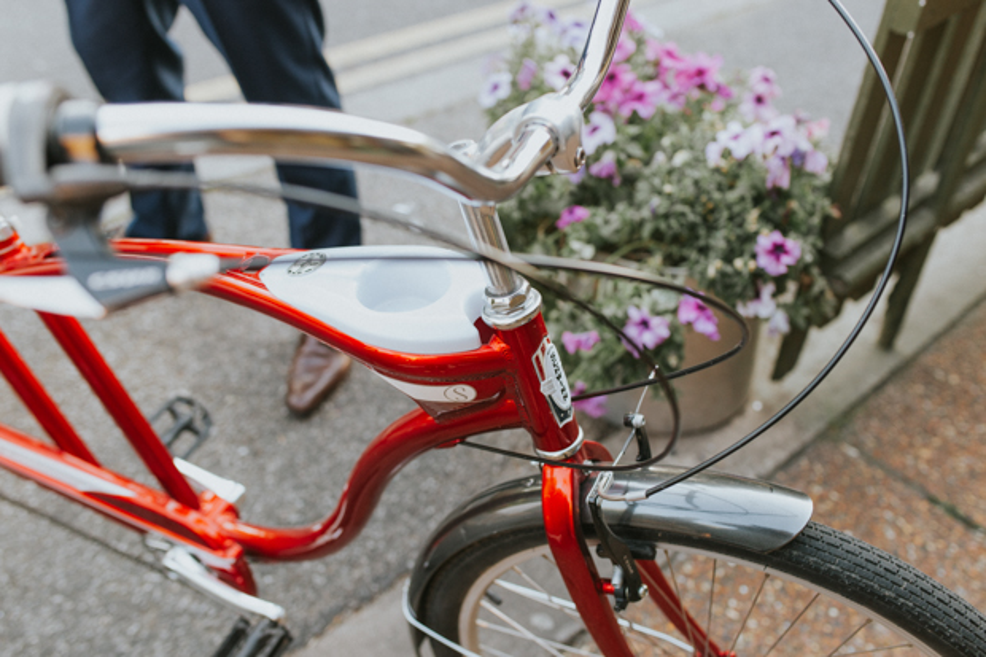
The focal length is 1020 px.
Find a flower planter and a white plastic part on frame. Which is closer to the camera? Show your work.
Flower planter: pixel (698, 387), depth ≈ 174.0 cm
White plastic part on frame: pixel (387, 295), depth ≈ 110.3 cm
Compare the depths: 110.3 < 174.0
Answer: white plastic part on frame
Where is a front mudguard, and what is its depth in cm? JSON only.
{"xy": [630, 520], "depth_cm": 108.4}
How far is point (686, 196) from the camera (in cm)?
160.3
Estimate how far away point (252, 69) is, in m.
1.699
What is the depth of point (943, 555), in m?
1.622
